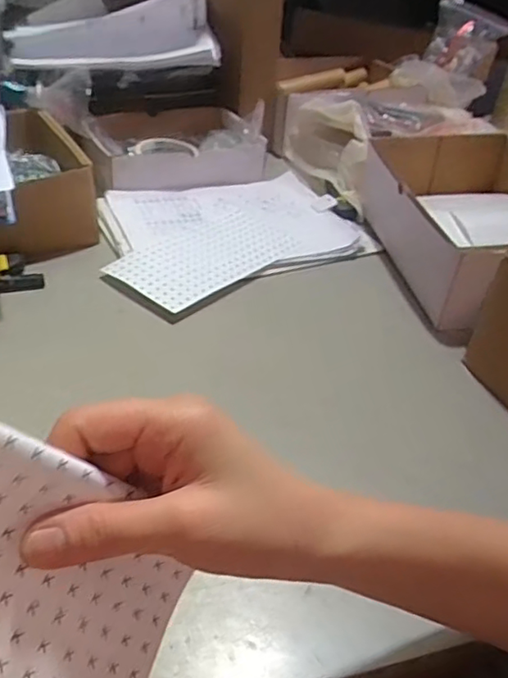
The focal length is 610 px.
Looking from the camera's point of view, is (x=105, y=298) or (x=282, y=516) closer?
(x=282, y=516)

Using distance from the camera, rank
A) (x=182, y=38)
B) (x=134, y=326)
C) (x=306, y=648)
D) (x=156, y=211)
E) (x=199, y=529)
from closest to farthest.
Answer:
(x=199, y=529) < (x=306, y=648) < (x=134, y=326) < (x=156, y=211) < (x=182, y=38)

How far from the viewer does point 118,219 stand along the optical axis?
0.773 meters

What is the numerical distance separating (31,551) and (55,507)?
0.73 inches

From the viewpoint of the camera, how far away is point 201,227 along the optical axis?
793mm

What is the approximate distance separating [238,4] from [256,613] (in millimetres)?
876

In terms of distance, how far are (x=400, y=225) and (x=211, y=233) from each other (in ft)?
0.767

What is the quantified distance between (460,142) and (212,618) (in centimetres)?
79.7

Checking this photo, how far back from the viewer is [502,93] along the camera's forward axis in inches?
49.65

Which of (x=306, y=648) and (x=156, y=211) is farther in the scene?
(x=156, y=211)

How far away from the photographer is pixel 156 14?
0.870 meters

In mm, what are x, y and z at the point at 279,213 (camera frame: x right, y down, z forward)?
(35, -172, 849)

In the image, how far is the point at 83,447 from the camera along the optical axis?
0.248 metres

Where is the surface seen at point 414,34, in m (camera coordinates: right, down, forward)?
(0.305, -0.578, 1.193)

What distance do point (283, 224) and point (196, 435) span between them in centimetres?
61.0

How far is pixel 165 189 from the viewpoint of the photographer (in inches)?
33.67

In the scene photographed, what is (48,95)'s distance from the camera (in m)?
0.824

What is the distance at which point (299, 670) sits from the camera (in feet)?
1.207

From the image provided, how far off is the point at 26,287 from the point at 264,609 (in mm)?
441

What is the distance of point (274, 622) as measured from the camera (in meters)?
0.384

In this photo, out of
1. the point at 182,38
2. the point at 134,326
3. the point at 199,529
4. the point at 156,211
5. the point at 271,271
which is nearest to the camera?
the point at 199,529

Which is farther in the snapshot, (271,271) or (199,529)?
(271,271)

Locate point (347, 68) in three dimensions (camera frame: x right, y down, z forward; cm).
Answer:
(18.4, -53.0, 122.5)
